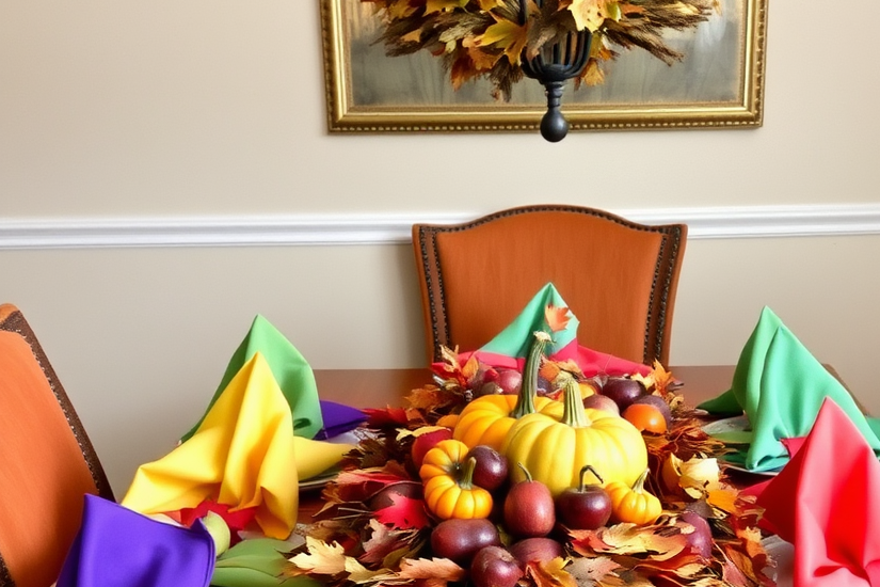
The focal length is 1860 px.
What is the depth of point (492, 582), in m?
1.577
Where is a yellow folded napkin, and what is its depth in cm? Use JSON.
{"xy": [238, 458], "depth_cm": 195.5}
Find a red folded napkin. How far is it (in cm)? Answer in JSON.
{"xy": [857, 530], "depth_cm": 173.0}
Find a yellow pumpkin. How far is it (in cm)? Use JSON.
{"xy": [576, 443], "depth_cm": 171.7}
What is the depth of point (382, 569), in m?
1.643
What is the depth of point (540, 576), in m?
1.580
